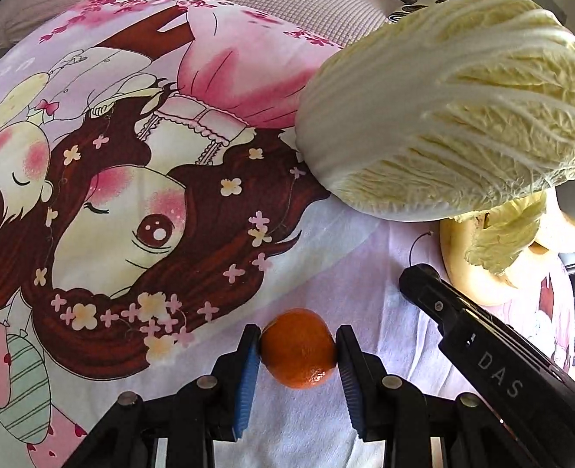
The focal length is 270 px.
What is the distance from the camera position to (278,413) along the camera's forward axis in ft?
0.41

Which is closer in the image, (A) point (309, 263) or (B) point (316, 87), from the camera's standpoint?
(B) point (316, 87)

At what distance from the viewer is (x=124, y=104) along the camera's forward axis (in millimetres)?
151

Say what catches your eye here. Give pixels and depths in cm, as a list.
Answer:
- orange tangerine (298, 348): 10.8 cm
- cartoon-print sheet (123, 182): 13.8 cm

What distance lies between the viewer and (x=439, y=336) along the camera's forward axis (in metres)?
0.17

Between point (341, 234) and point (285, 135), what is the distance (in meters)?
0.08

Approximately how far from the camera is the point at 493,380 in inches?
2.31

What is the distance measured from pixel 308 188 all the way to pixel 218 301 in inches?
3.63

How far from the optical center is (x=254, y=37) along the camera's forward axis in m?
0.22

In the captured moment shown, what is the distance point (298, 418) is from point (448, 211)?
139 mm

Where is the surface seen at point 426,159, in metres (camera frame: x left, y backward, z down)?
(-0.057, -0.099, -0.033)

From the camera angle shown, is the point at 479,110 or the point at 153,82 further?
the point at 153,82

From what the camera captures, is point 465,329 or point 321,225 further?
point 321,225

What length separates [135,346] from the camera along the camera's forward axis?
0.12 meters

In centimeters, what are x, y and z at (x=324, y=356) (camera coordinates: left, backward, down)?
(-1.6, -10.9, 5.4)

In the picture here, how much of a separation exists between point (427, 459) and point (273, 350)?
0.08 meters

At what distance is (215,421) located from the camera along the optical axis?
0.202 ft

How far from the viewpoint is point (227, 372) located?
83 millimetres
